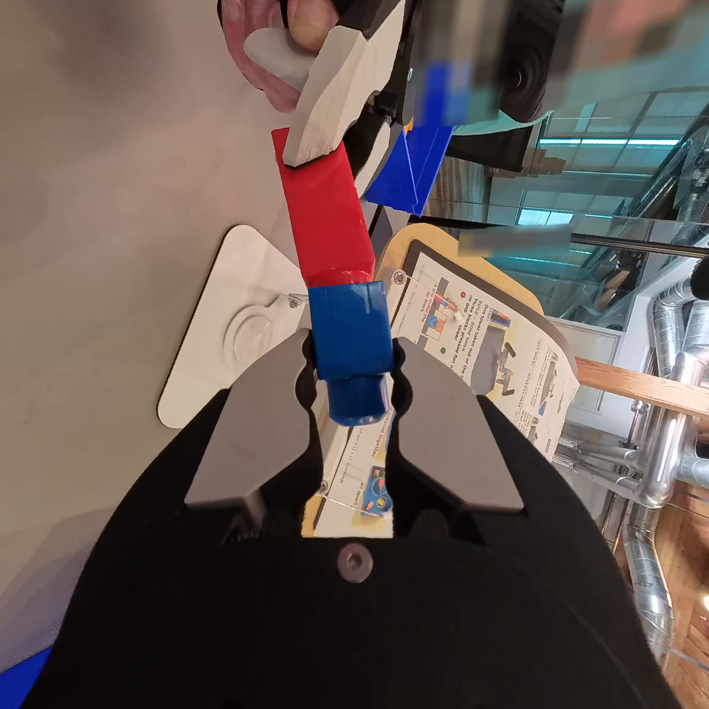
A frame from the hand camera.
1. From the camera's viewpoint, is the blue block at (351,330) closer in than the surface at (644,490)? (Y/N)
Y
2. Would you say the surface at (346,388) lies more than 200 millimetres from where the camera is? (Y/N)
N
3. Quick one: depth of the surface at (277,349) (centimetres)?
About 11.3 centimetres.
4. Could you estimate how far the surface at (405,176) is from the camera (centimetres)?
It's about 42.3 centimetres away.
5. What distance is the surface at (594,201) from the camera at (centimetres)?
About 495.2 centimetres.
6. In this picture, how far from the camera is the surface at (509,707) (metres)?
I'd say 0.037 metres.
